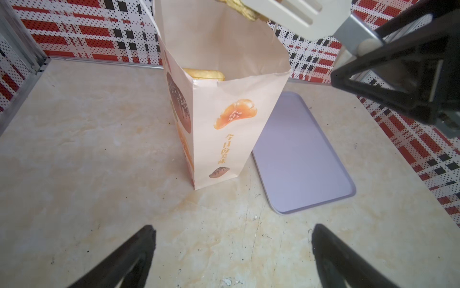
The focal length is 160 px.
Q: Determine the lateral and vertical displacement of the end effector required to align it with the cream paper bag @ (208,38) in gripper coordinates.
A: 45 mm left / 115 mm up
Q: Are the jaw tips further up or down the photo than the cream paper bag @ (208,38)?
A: down
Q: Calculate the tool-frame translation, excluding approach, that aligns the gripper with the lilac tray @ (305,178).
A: 195 mm right / 185 mm down
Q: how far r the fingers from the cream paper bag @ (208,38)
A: approx. 332 mm
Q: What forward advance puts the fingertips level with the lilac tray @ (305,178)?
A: approx. 279 mm
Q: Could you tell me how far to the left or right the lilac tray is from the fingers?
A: 195 mm right
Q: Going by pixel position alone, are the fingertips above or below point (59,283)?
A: above
